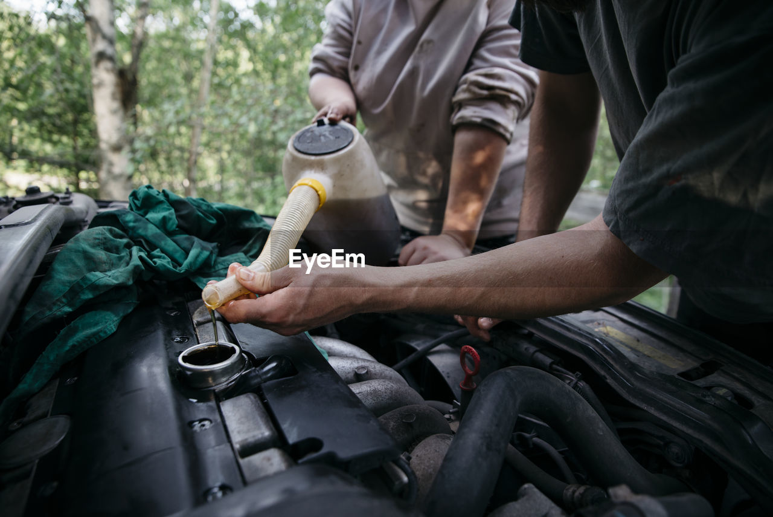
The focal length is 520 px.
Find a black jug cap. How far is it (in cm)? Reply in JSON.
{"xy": [322, 138], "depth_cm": 73.7}
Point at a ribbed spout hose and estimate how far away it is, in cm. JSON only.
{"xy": [275, 240], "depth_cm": 58.3}
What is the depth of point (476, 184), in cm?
83.3
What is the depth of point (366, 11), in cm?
87.9
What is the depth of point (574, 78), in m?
0.713
